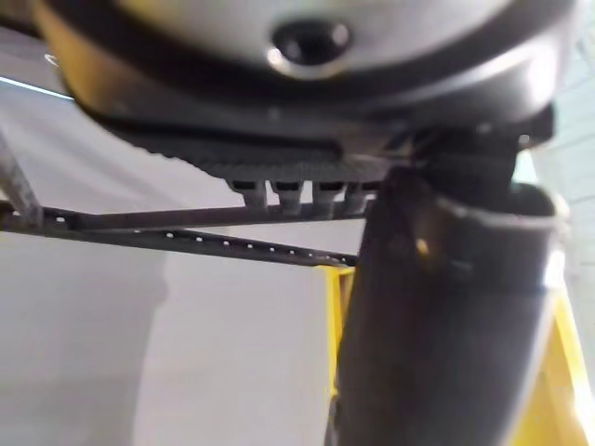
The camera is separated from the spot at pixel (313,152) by two inches.
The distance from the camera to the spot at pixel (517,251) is two inches.
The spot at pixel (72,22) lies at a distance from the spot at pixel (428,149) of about two inches.
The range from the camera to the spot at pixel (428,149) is two inches.
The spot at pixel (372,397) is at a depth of two inches.
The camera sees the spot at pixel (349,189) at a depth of four inches.
